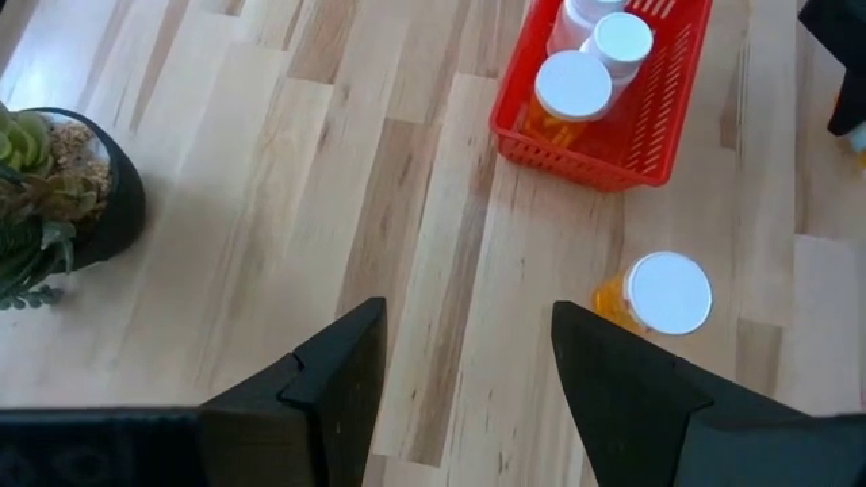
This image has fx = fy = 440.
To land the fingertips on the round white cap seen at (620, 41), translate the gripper 10.0 centimetres right, 8.3 centimetres up and 19.3 centimetres forward.
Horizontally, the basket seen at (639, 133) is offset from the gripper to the right.
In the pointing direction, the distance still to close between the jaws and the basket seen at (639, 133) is 22.5 centimetres.
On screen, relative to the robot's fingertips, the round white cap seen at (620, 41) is higher.
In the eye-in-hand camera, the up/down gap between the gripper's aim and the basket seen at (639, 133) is 2.6 centimetres up.
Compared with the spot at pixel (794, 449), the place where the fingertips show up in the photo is higher.
